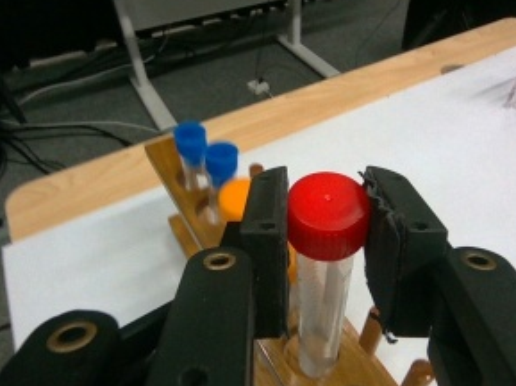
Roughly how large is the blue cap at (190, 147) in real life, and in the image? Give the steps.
True span ≈ 2.1 cm
Edges: (190, 122), (190, 163)
Span in pixels = 163 − 122 = 41 px
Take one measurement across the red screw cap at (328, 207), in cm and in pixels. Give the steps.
True span ≈ 2.2 cm
Edges: (328, 172), (328, 260)
Span in pixels = 260 − 172 = 88 px
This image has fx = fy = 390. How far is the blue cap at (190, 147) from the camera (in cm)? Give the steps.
Depth = focal length × true span ÷ span in pixels = 390 × 2.1 ÷ 41 = 20.0 cm
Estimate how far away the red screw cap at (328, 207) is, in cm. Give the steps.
Depth = focal length × true span ÷ span in pixels = 390 × 2.2 ÷ 88 = 9.8 cm
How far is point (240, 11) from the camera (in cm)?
214.2
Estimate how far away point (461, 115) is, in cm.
42.2
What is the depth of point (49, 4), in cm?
171.2
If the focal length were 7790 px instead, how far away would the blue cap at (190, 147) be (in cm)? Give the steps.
Depth = focal length × true span ÷ span in pixels = 7790 × 2.1 ÷ 41 = 399.0 cm
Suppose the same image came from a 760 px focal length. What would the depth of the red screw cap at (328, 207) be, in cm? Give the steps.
Depth = focal length × true span ÷ span in pixels = 760 × 2.2 ÷ 88 = 19.0 cm
